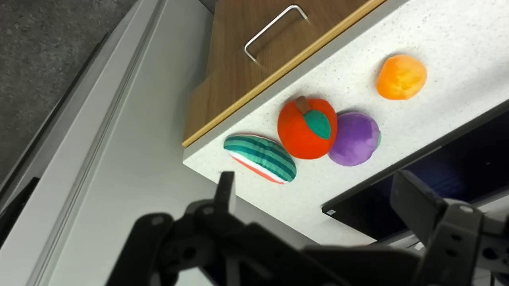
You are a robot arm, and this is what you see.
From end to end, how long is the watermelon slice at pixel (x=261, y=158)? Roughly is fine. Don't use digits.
Twelve centimetres.
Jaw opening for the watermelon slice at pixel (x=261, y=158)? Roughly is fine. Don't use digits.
Six centimetres.
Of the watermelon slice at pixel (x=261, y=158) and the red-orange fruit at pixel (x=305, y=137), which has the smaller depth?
The red-orange fruit.
